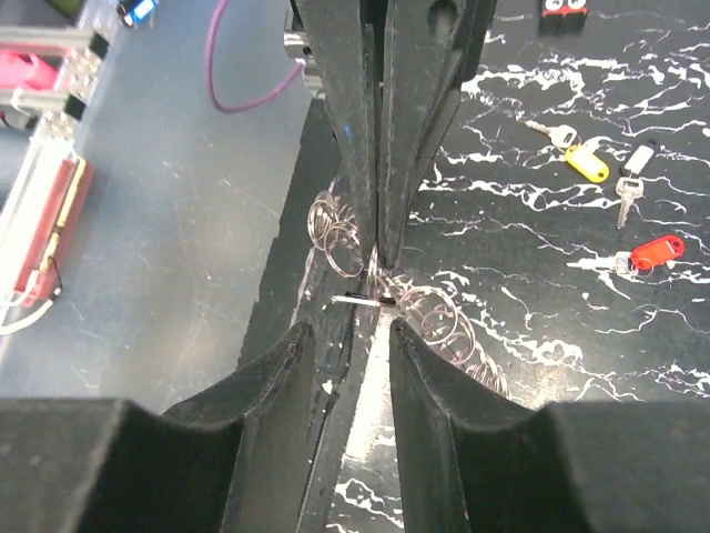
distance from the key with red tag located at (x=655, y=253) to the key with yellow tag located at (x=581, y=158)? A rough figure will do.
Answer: 12 cm
